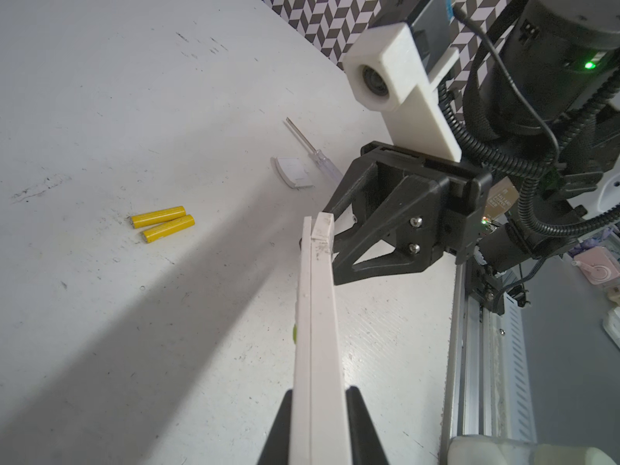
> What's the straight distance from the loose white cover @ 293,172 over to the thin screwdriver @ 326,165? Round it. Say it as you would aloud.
Seven centimetres.
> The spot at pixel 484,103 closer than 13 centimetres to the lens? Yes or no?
No.
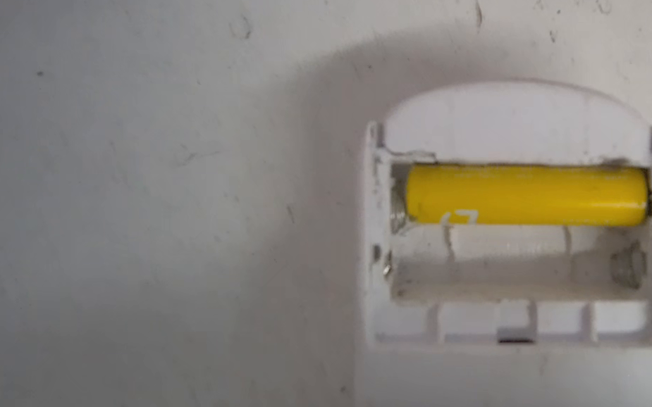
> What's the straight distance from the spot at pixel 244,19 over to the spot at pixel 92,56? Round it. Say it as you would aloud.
Three centimetres.
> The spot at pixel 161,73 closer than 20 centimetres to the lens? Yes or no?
Yes.
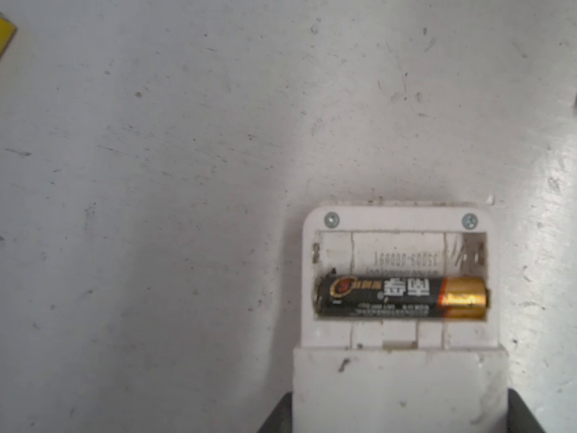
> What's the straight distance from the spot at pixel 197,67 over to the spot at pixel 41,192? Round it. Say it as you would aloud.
Seven centimetres.
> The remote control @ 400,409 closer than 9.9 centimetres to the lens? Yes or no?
Yes.
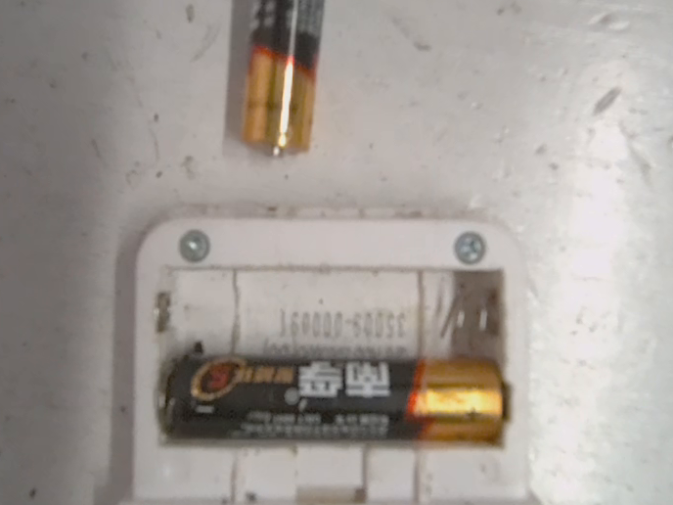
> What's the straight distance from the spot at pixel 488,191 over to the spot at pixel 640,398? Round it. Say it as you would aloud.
Four centimetres.
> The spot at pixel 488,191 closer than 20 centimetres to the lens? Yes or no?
Yes.
